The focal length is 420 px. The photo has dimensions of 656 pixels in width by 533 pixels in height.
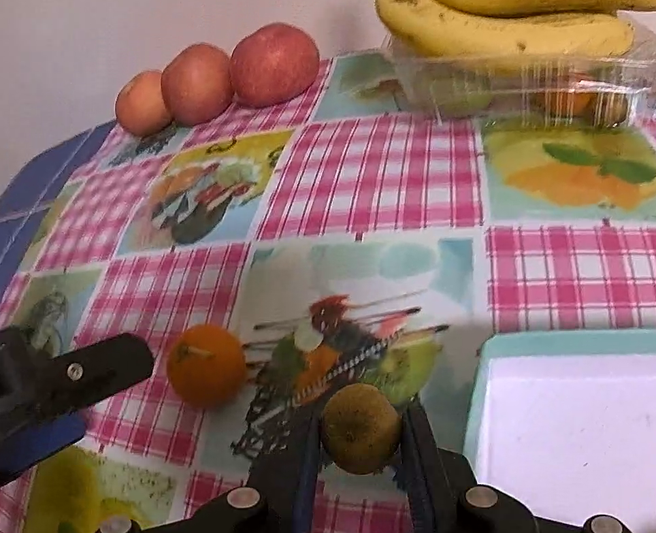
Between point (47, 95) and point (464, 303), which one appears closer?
point (464, 303)

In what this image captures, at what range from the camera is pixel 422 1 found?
0.683 ft

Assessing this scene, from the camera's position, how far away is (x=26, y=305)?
0.952 feet

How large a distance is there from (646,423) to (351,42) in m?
0.396

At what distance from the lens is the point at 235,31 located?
0.387 meters

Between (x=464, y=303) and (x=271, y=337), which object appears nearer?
(x=464, y=303)

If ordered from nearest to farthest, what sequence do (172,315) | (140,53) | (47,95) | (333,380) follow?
(333,380) < (172,315) < (140,53) < (47,95)

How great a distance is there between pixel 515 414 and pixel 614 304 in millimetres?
67

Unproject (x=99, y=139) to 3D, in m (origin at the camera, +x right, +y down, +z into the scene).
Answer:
(-0.295, -0.170, 0.466)

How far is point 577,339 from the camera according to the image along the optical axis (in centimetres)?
12.1

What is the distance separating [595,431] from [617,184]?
0.135 m

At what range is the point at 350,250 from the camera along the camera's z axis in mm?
207

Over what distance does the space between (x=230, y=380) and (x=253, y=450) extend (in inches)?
1.24

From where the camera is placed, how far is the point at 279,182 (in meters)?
0.261

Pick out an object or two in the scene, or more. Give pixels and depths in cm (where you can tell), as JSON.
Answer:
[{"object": "clear plastic box", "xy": [623, 73]}, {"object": "checked tablecloth", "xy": [385, 178], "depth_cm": 23.1}, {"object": "white tray", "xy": [484, 389], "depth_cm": 12.4}, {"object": "brown-green kiwi", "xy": [361, 428], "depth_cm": 10.8}]

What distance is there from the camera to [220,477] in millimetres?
157

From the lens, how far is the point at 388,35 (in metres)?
0.238

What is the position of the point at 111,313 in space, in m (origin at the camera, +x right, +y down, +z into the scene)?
(-0.140, 0.027, 0.242)
